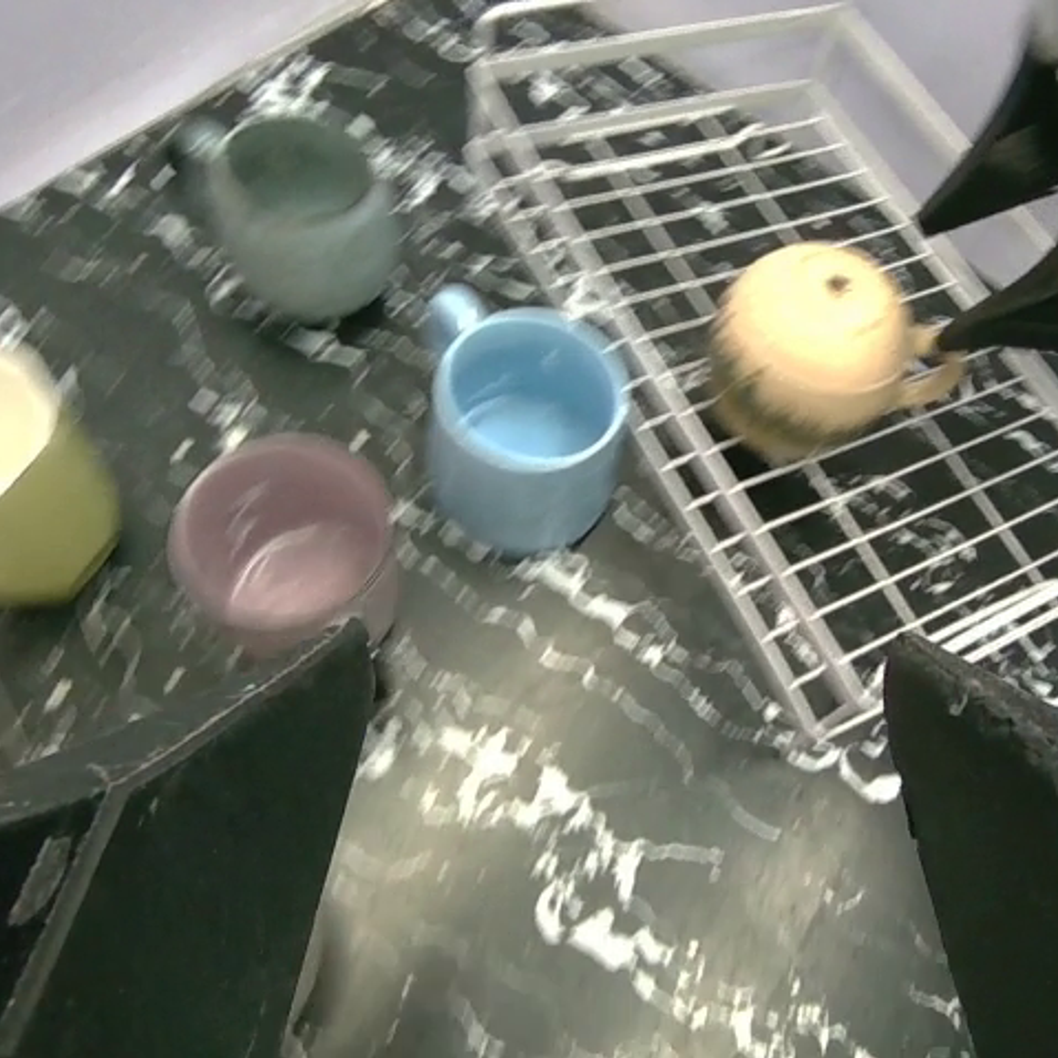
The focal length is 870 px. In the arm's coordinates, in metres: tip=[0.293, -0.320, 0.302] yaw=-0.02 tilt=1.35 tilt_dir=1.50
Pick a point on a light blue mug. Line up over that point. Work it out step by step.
Light blue mug: pixel (529, 420)
Spot straight below the gripper: (492, 856)
Gap right in the image ≈ 0.001 m
Gap up in the image ≈ 0.233 m
Image right, in the arm's axes = (cos(yaw), sin(yaw)) = (cos(-0.02), sin(-0.02)) = (1.000, -0.020)
Image up, in the arm's axes = (-sin(yaw), cos(yaw)) = (0.020, 1.000)
Move = gap right × image right + gap up × image up = 0.001 × (1.000, -0.020) + 0.233 × (0.020, 1.000) = (0.006, 0.233) m
New position = tip + move = (0.293, -0.320) + (0.006, 0.233) = (0.299, -0.087) m
Distance to move = √(0.006² + 0.233²) = 0.233 m
Lined up before moving (within 0.02 m)? 0.233 ≥ 0.02, so no
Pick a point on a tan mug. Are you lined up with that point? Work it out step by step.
Tan mug: pixel (818, 341)
Spot straight below the gripper: (492, 856)
Gap right in the image ≈ 0.124 m
Gap up in the image ≈ 0.217 m
Image right, in the arm's axes = (cos(yaw), sin(yaw)) = (cos(-0.02), sin(-0.02)) = (1.000, -0.020)
Image up, in the arm's axes = (-sin(yaw), cos(yaw)) = (0.020, 1.000)
Move = gap right × image right + gap up × image up = 0.124 × (1.000, -0.020) + 0.217 × (0.020, 1.000) = (0.128, 0.215) m
New position = tip + move = (0.293, -0.320) + (0.128, 0.215) = (0.421, -0.105) m
Distance to move = √(0.128² + 0.215²) = 0.250 m
Lined up (within 0.02 m)? 0.250 ≥ 0.02, so no
